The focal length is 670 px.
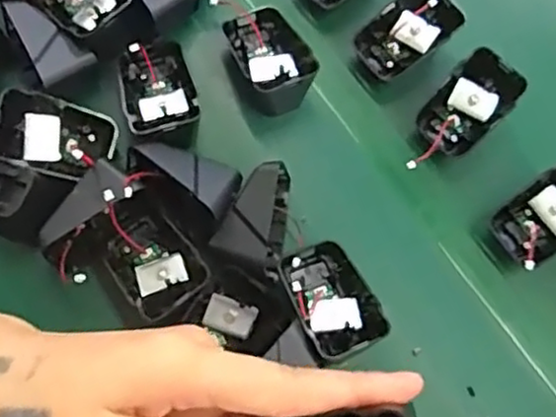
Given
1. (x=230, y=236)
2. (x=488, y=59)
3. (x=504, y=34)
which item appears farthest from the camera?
(x=504, y=34)

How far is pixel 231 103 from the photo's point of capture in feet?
1.461

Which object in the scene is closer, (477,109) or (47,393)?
(47,393)

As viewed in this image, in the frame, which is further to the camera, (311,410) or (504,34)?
(504,34)

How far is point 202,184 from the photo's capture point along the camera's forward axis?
38.6 cm

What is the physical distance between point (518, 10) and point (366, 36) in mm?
133

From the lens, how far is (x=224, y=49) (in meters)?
0.447

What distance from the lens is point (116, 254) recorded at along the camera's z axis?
0.399 metres

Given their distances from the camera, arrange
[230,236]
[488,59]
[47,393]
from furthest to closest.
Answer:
[488,59]
[230,236]
[47,393]

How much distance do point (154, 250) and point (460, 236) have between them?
0.193 meters

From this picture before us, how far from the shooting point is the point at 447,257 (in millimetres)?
429

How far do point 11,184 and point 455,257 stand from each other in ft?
0.903

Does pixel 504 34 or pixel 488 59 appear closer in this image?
pixel 488 59

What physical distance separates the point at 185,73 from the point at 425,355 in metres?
0.228

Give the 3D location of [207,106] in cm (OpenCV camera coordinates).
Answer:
(-4.7, -6.8, 44.2)

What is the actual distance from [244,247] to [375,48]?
17.3 centimetres

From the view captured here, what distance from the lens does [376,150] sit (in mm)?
448

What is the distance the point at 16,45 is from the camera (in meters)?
0.435

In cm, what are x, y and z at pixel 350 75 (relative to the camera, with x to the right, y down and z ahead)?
(5.1, -9.4, 46.8)

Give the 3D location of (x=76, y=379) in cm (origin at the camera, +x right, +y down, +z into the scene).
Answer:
(-6.9, 5.8, 23.3)

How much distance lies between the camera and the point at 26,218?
1.334 ft

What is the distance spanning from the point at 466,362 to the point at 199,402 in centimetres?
23.0

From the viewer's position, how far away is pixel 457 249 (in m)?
0.431
